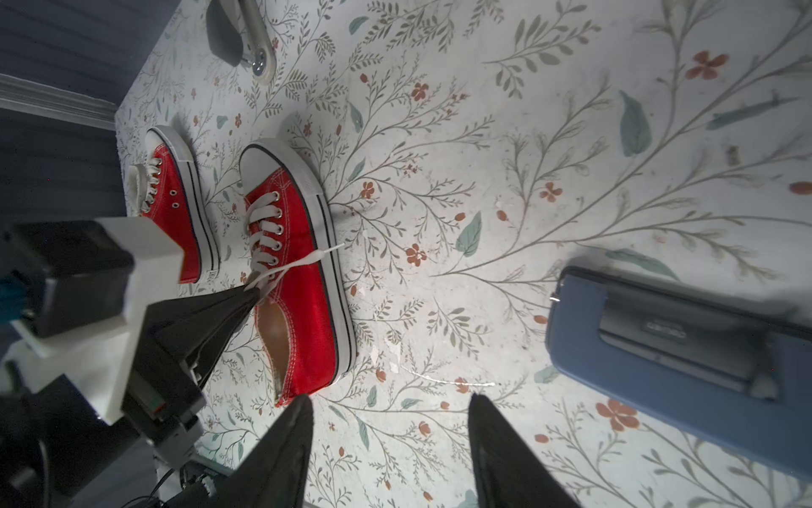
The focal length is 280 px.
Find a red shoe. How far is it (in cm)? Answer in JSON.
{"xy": [303, 314], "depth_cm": 26.1}
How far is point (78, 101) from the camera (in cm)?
62.7
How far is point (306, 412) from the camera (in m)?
0.079
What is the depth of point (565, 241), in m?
0.183
